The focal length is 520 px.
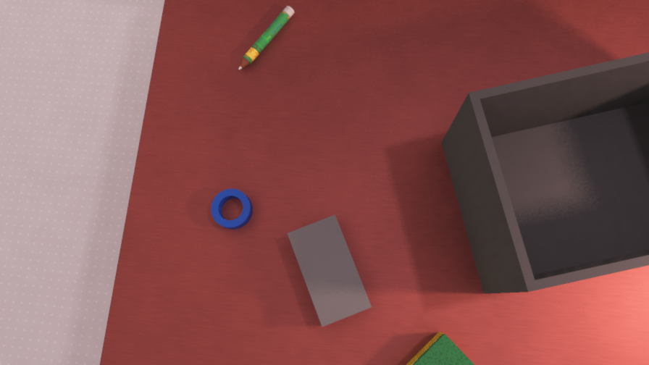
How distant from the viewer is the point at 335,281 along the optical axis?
24.35 inches

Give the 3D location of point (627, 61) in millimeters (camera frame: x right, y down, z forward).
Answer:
(302, -121, 522)

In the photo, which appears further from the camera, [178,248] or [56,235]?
[56,235]

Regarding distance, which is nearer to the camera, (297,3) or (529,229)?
(529,229)

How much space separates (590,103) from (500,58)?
137 millimetres

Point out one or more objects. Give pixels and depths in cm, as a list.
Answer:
- block (329, 271): 62.1 cm
- marker (266, 36): 72.3 cm

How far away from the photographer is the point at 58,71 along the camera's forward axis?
154.9cm

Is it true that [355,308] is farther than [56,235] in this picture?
No

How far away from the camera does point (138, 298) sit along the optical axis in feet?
2.192

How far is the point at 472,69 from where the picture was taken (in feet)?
2.327

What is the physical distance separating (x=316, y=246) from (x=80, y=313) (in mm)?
1032

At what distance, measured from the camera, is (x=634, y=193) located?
0.658 metres

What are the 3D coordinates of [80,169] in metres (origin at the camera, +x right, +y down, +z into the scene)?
(-0.691, -0.036, 1.478)

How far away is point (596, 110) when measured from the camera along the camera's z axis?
0.666 m

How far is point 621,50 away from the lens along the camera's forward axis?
2.306 feet

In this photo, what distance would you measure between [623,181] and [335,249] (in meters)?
0.375

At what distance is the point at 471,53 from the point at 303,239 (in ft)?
1.126

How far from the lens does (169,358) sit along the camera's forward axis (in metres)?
0.650
